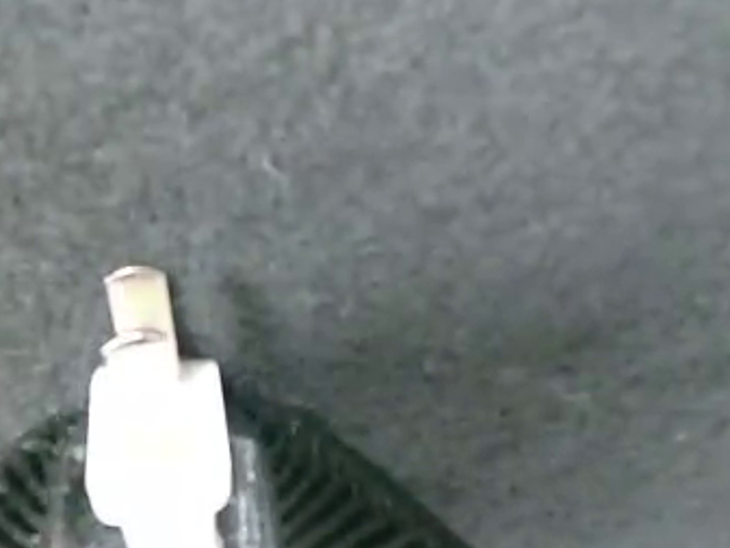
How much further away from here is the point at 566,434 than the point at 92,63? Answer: 0.034 meters.
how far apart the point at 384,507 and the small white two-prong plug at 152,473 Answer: 0.028 meters.
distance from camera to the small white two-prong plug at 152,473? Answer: 0.114 meters.
